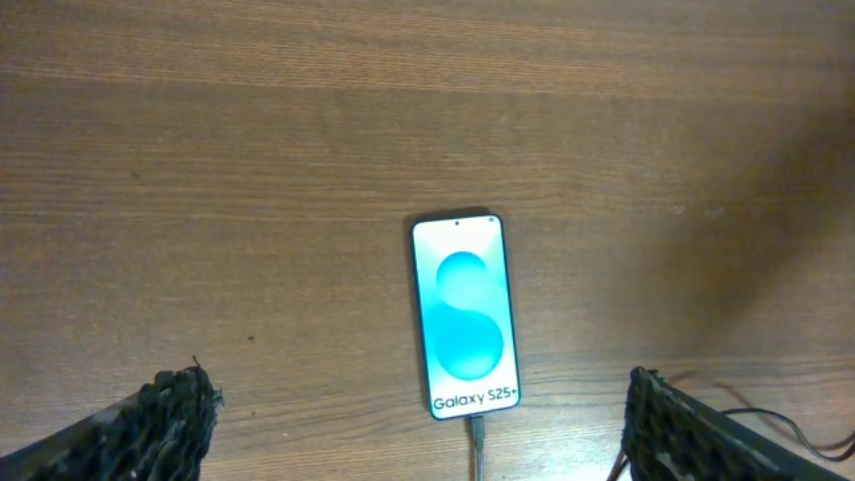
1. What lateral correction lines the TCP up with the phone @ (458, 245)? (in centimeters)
From here, 2.5 centimeters to the right.
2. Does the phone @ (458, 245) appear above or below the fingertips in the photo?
In the photo, the phone @ (458, 245) is above the fingertips.
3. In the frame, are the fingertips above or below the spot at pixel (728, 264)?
In the frame, the fingertips are below the spot at pixel (728, 264).
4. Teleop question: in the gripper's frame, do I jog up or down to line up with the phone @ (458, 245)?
Move the gripper down.
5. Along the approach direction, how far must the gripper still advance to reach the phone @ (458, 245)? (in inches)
9.4 inches forward.
